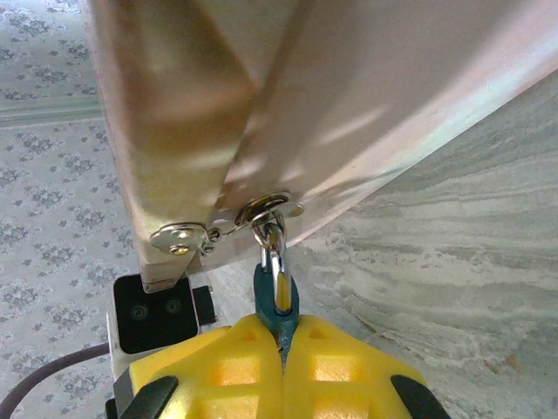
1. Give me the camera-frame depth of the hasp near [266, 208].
82 mm, roughly.
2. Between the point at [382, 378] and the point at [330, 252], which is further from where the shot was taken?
The point at [330, 252] is deeper.
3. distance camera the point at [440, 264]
Maybe 109 mm.
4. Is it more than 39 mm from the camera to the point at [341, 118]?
yes
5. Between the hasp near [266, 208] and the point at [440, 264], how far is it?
That's roughly 64 mm.
